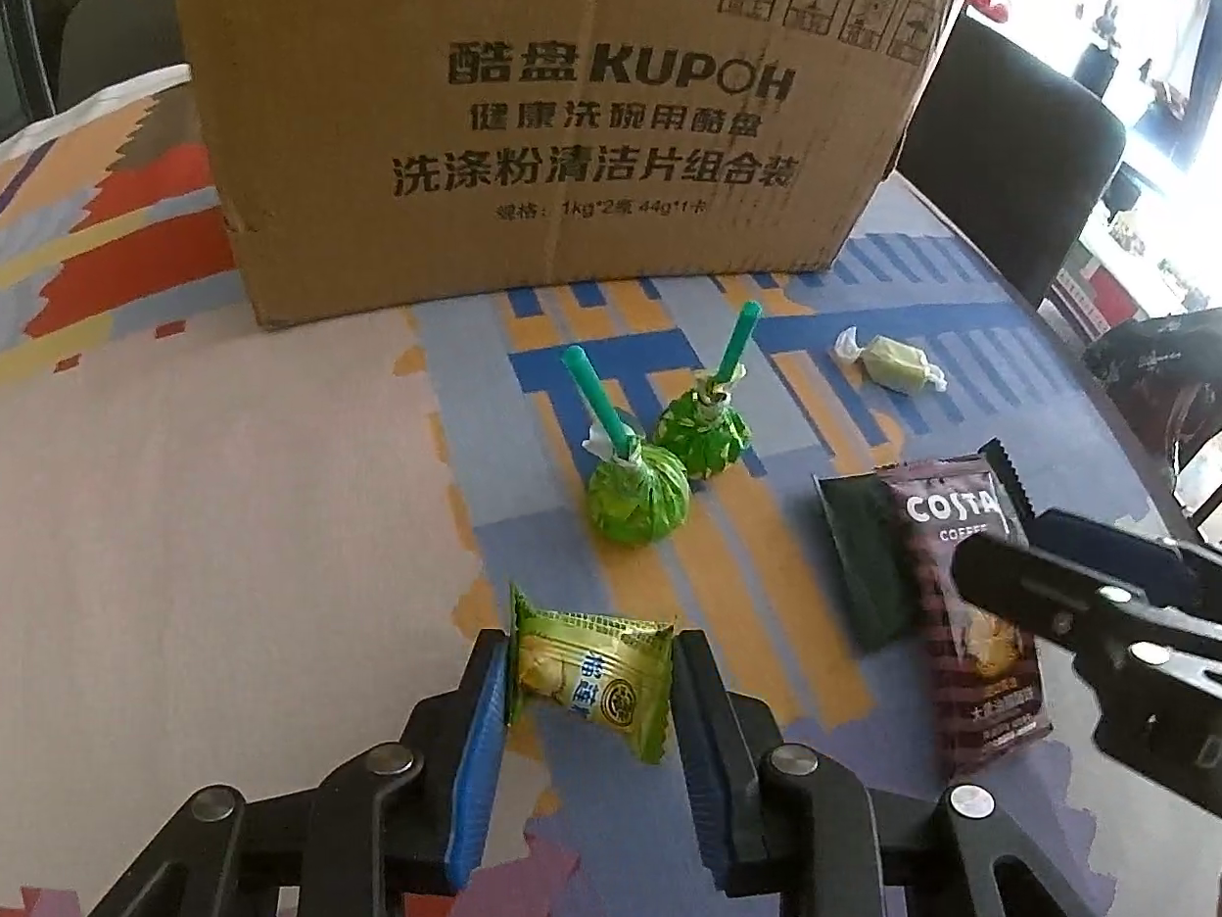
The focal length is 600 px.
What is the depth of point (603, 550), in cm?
15.5
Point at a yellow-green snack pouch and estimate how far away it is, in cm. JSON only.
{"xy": [599, 667], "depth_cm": 11.3}
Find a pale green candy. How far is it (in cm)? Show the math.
Position in the image: (637, 499)
Edge pixels: (591, 520), (684, 473)
Apparent size = sqrt((684 - 591)**2 + (520 - 473)**2) = 104 px
True size ~ 2.6 cm
Distance from the camera = focal length * true size / apparent size = 600 * 2.6 / 104 = 15.0 cm
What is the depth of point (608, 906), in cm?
11.0
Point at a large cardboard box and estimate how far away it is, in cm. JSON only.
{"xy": [469, 71], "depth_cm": 12.3}
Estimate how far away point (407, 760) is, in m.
0.075
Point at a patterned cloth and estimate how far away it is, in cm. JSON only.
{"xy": [132, 548], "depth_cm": 13.5}
